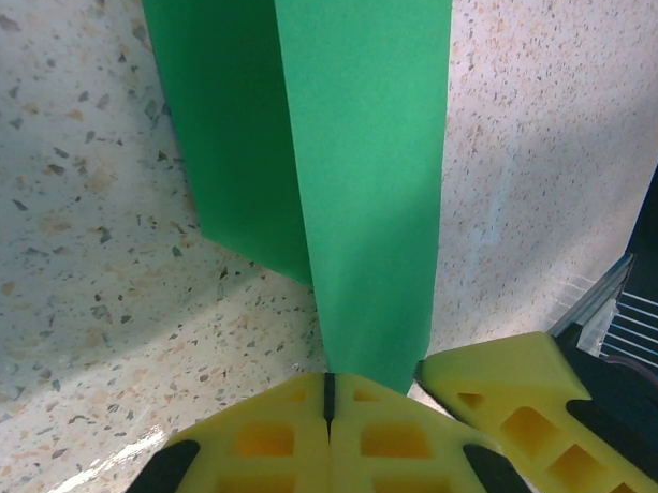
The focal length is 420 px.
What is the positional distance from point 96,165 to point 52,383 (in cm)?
4.8

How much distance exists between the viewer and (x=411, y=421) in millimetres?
69

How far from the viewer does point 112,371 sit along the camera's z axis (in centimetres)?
9.8

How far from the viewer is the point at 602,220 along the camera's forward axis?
0.392 m

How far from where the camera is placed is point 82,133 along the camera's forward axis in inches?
3.02

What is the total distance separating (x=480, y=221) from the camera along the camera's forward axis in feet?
0.683

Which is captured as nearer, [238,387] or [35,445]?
[35,445]

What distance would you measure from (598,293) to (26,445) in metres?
0.558

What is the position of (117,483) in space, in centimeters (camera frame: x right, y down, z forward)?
(-5.6, 6.3, 11.0)

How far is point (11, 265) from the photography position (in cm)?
7.6

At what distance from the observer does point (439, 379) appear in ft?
0.376

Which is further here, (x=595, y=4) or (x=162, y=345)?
(x=595, y=4)

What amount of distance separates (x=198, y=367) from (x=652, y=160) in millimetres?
535

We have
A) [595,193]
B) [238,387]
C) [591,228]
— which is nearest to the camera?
[238,387]

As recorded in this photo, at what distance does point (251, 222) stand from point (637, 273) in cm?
67.7

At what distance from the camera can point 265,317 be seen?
127 millimetres

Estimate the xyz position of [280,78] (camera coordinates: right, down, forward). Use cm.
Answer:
(-0.8, -2.7, 6.7)

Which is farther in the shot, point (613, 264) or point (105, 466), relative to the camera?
point (613, 264)

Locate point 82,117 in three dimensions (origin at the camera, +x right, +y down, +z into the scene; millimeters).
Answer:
(-46, -24, 76)

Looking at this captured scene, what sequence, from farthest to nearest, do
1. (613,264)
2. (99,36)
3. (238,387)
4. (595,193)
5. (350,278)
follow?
(613,264), (595,193), (238,387), (350,278), (99,36)

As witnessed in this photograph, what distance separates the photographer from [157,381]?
10.7 centimetres

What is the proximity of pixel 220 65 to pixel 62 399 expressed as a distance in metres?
0.079
